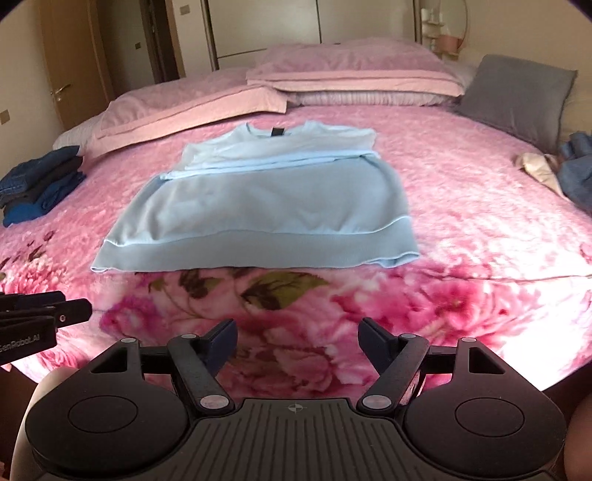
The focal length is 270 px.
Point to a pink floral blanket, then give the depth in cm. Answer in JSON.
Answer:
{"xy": [462, 229], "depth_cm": 30.6}

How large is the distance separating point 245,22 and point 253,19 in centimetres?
6.9

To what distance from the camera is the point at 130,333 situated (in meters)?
0.256

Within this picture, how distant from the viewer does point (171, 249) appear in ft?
1.081

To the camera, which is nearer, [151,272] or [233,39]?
[151,272]

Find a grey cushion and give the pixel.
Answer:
(514, 92)

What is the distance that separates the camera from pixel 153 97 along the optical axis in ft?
2.582

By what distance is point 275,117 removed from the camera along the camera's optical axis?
78.9 centimetres

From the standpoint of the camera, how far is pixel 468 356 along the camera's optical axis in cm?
7.4

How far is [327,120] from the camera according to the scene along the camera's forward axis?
0.722 metres

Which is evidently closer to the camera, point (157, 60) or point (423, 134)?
point (423, 134)

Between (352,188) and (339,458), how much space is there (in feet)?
1.287

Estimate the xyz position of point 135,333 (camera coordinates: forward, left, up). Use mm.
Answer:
(255, 167, -86)

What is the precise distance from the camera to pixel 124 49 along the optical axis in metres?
2.033

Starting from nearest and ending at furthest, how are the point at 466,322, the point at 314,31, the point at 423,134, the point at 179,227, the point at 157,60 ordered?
the point at 466,322, the point at 179,227, the point at 423,134, the point at 314,31, the point at 157,60

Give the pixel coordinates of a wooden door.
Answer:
[62, 66]

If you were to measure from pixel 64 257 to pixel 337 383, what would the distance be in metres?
0.470

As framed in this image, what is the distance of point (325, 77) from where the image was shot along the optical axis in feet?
2.493

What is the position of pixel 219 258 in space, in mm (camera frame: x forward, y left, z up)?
(307, 81, -6)

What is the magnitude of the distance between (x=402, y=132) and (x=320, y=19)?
184.0cm
